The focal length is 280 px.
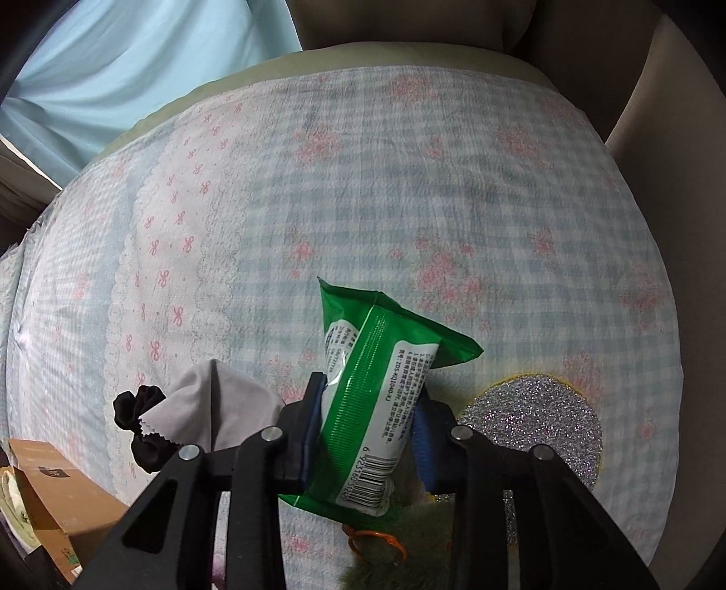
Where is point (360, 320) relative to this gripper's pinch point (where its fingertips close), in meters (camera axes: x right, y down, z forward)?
(-0.003, -0.033, -0.016)

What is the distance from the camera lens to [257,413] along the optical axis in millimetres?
159

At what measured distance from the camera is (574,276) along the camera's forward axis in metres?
0.152

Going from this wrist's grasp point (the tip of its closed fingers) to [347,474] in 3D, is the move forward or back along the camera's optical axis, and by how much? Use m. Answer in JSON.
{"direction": "back", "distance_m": 0.035}

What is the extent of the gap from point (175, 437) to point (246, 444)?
110 mm

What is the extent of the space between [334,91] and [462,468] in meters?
0.324

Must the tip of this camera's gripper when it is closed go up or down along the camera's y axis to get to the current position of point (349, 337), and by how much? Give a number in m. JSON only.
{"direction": "up", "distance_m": 0.026}

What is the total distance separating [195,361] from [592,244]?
310mm

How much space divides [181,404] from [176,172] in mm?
251

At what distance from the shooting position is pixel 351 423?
0.313 ft

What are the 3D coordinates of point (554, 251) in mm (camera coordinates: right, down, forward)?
(132, -41, 158)

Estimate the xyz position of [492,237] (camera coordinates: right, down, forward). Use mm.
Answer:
(85, -49, 167)

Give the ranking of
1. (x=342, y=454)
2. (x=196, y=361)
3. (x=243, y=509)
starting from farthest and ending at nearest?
(x=196, y=361), (x=342, y=454), (x=243, y=509)

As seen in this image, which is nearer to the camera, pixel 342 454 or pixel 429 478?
pixel 429 478

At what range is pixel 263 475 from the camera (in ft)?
0.198

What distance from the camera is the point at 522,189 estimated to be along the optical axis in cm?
17.2

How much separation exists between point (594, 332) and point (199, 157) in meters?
0.392

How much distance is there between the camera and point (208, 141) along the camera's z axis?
0.236 metres

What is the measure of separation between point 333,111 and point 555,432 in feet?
1.008

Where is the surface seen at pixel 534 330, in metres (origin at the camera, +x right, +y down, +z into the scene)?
(0.105, 0.012, 0.149)

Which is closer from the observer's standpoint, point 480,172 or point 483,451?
point 483,451

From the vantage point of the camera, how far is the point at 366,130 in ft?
0.669

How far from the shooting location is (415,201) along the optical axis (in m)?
0.180

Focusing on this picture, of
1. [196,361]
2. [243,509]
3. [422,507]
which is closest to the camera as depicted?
[243,509]

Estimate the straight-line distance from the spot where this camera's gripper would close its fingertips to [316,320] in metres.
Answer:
0.060

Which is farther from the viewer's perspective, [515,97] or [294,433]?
[515,97]

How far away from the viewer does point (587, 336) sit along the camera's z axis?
141 mm
